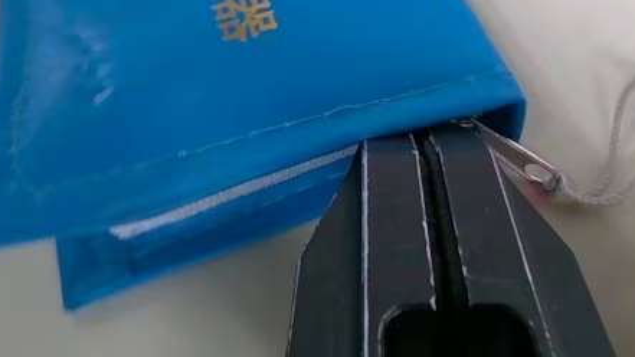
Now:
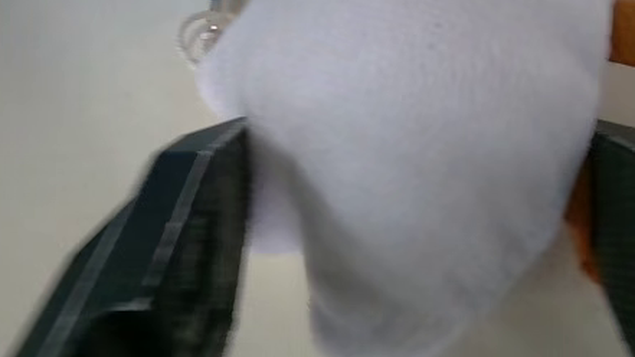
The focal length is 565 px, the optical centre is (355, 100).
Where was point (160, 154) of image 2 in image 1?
on the gripper
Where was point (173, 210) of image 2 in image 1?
on the gripper
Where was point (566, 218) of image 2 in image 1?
out of view
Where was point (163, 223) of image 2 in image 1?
on the gripper
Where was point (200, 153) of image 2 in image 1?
on the gripper
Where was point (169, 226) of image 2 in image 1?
on the gripper
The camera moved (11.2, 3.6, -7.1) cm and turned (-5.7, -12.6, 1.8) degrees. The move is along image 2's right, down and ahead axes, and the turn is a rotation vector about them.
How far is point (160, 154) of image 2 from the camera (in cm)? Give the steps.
In image 1: it moves with the camera, so can't triangulate
Depth by eye ≈ 7.6 cm
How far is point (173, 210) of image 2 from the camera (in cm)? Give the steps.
In image 1: it moves with the camera, so can't triangulate
Depth by eye ≈ 6.6 cm
